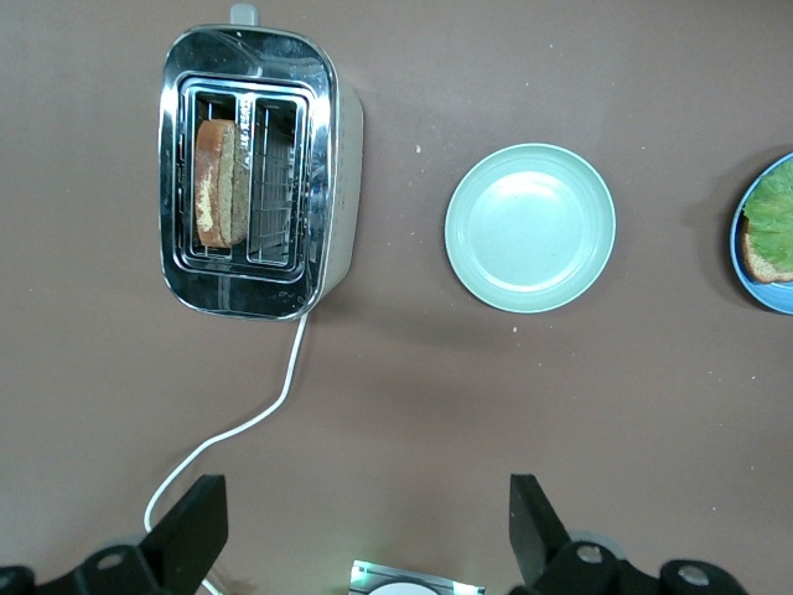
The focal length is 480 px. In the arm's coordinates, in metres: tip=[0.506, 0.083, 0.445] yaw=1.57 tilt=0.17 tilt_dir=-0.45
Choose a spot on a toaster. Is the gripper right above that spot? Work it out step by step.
Toaster: pixel (255, 174)
Going straight down, the gripper lands at: (418, 266)
Offset right in the picture ≈ -0.139 m
Offset up in the picture ≈ 0.112 m
Picture right, in the arm's axes = (cos(yaw), sin(yaw)) = (cos(1.57), sin(1.57)) = (0.001, 1.000)
Picture up, in the arm's axes = (-sin(yaw), cos(yaw)) = (-1.000, 0.001)
Move = offset right × picture right + offset up × picture up = -0.139 × (0.001, 1.000) + 0.112 × (-1.000, 0.001) = (-0.112, -0.139) m
New position = tip + move = (0.506, 0.083) + (-0.112, -0.139) = (0.394, -0.056) m
Distance to move = √((-0.112)² + (-0.139)²) = 0.179 m
Lined up (within 0.02 m)? 0.179 ≥ 0.02, so no
